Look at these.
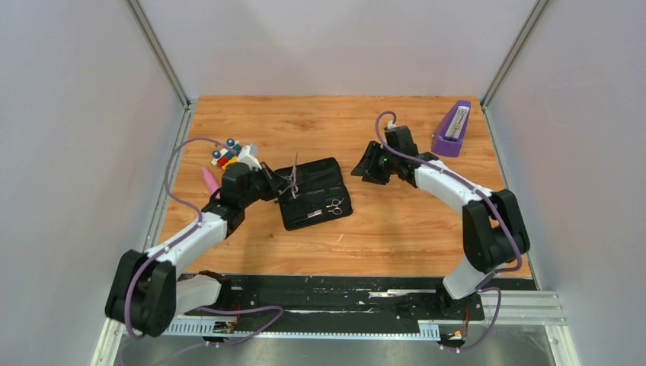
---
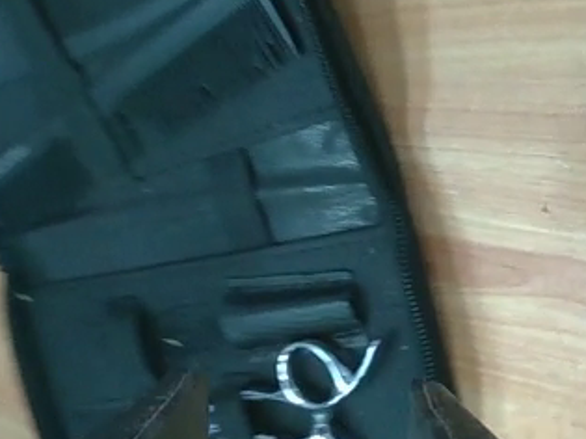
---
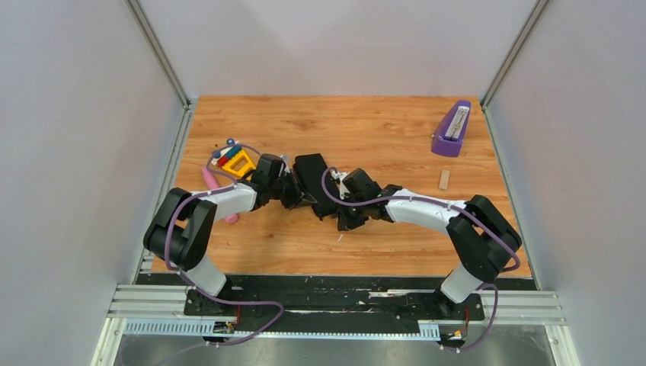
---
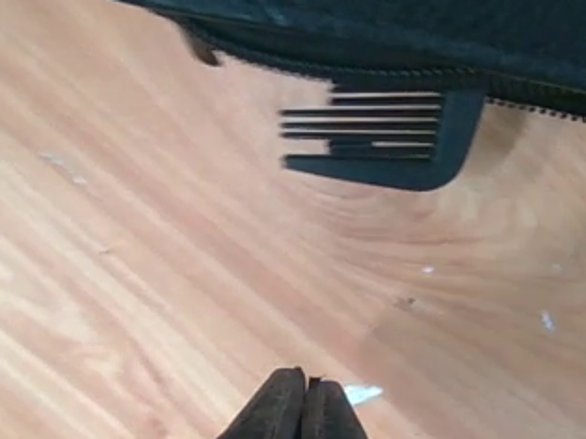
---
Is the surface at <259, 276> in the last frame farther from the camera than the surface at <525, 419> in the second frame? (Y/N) N.
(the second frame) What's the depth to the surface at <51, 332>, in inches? 13.9 in.
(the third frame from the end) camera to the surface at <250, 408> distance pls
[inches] 10.8 in.
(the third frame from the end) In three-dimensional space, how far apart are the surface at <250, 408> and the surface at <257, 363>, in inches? 0.7 in.
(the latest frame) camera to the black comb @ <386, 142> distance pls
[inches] 5.5 in.
